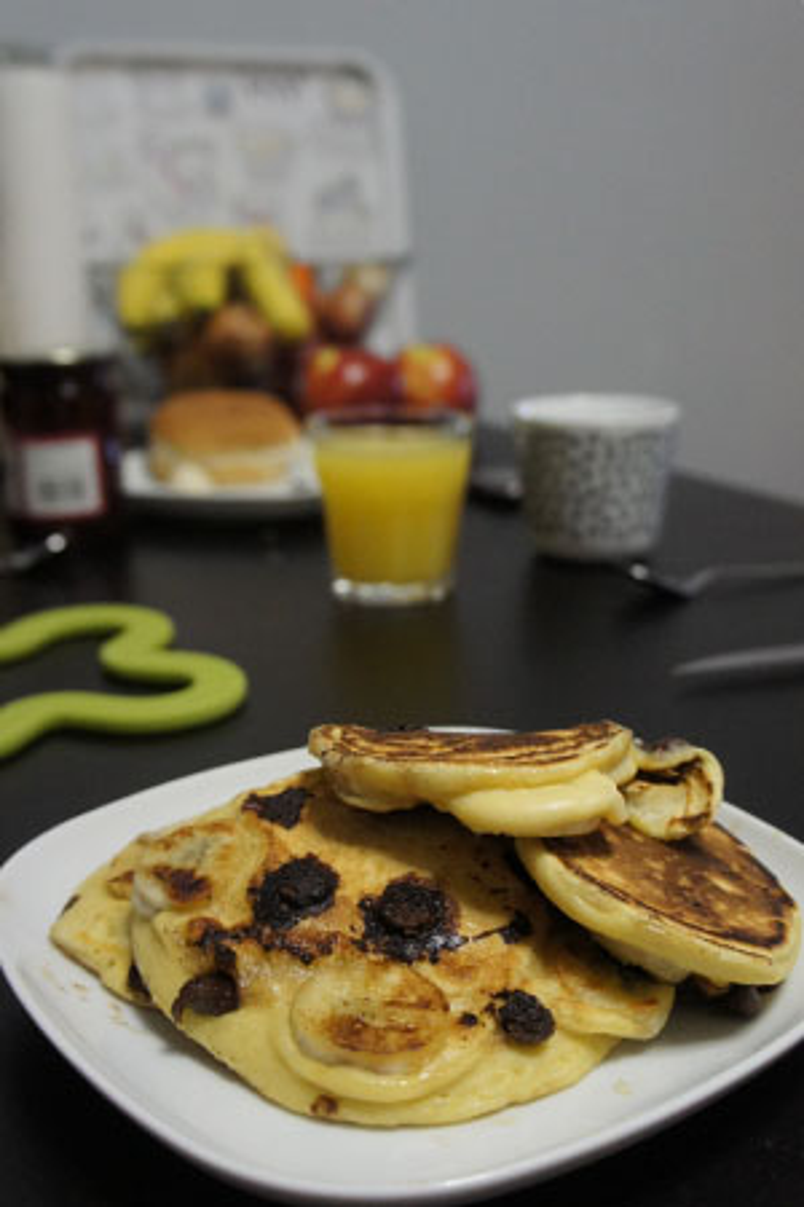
Operator: Judge whether pixel (432, 889) lies more than 2 m away from the camera.
A. Yes B. No
Robot: B
Operator: Using depth, how far is the banana @ (207, 280) from the white plate @ (218, 497)?
A. 0.222 m B. 0.329 m
Robot: B
Operator: camera to the white plate with bread rolls @ (223, 460) distance pls
A. 1.715 m B. 0.833 m C. 0.580 m D. 1.195 m
Robot: D
Operator: Which is the more faraway one, the white plate @ (218, 497) or the banana @ (207, 280)?
A. the white plate B. the banana
Robot: B
